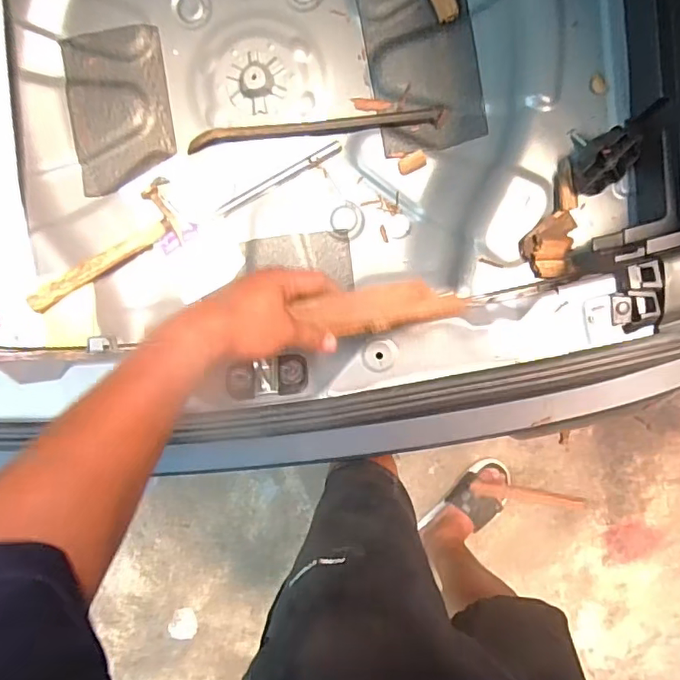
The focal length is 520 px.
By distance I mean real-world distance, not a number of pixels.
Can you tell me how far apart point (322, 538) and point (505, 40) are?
2.238 feet

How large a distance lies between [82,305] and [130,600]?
0.935 meters

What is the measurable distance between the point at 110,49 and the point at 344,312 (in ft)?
1.869

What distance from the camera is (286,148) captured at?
29.85 inches

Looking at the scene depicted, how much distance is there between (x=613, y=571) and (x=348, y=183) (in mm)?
1091

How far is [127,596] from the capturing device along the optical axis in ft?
4.248

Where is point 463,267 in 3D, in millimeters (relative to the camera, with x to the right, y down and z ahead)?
(169, -99, 712)

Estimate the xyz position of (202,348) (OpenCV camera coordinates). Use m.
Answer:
(-0.103, 0.007, 0.390)

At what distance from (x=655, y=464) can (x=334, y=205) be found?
972mm

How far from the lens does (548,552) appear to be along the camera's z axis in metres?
1.214

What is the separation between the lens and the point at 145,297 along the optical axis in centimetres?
75.7

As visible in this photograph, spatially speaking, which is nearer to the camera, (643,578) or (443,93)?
(443,93)

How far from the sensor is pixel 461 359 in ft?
1.884

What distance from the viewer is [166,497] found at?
1251 mm

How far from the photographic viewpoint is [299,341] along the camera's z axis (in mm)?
448

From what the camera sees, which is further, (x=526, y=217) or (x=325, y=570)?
(x=526, y=217)

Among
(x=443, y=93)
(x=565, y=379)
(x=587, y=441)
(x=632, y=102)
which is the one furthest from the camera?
(x=587, y=441)

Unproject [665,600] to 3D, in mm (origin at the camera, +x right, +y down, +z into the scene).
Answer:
(752, 602, 1198)

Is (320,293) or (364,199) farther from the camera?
(364,199)

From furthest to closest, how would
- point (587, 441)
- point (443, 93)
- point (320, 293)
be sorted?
point (587, 441), point (443, 93), point (320, 293)

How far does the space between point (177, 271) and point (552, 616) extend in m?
0.746

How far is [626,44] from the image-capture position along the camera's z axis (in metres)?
0.646

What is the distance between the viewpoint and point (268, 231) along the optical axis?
30.91 inches
